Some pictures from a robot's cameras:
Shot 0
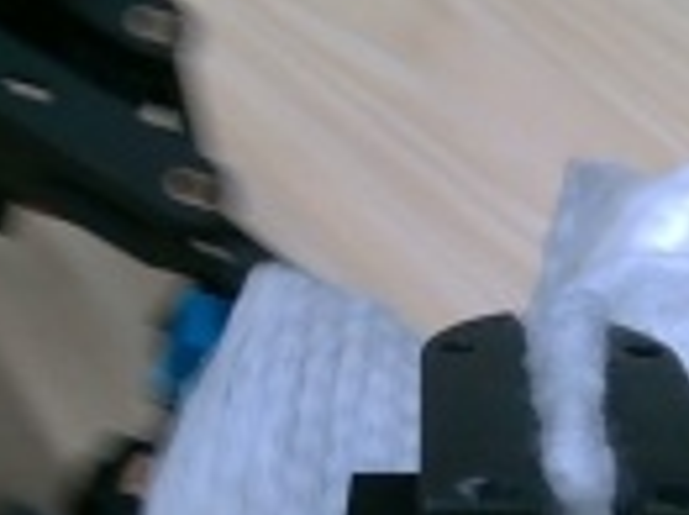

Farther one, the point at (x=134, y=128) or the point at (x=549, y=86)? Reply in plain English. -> The point at (x=549, y=86) is farther.
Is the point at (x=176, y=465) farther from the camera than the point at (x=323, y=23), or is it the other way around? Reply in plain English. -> The point at (x=323, y=23) is the more distant one.
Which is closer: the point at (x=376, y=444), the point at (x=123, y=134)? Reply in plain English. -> That would be the point at (x=376, y=444).
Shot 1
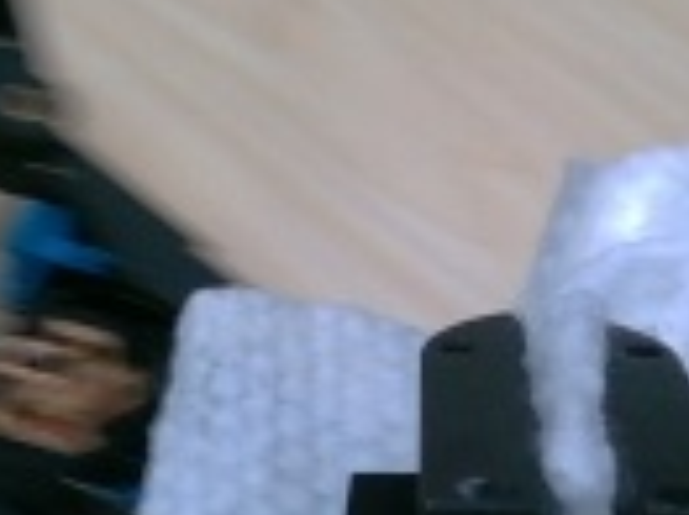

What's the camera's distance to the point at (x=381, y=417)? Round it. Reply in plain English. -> The point at (x=381, y=417) sits about 10 cm away.
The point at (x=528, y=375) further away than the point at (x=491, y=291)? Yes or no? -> No
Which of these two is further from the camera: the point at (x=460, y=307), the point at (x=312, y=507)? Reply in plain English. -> The point at (x=460, y=307) is farther.
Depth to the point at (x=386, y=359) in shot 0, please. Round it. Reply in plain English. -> Its depth is about 11 cm.
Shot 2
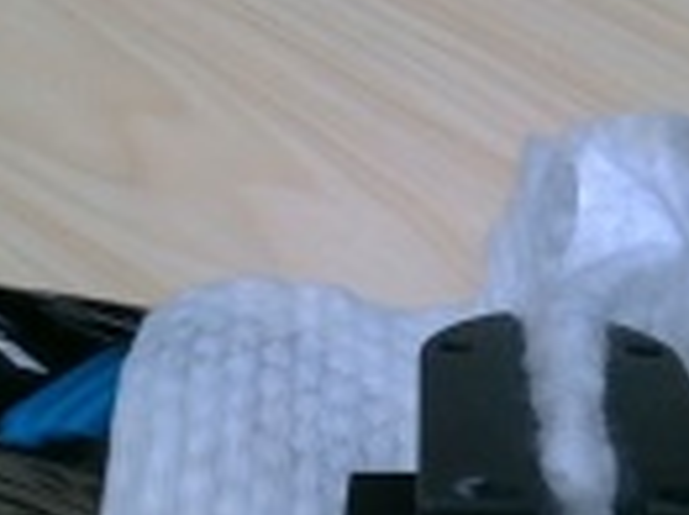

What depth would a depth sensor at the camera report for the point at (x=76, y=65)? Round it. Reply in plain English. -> Estimated at 27 cm.
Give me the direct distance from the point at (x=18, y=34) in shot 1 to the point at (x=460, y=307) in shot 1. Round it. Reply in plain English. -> Around 10 cm, point to point.
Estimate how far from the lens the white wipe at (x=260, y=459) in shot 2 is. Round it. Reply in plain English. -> I'd say 10 cm.
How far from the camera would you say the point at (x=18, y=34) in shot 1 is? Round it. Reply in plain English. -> That's 16 cm.
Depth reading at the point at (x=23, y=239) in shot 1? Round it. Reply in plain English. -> Around 15 cm.
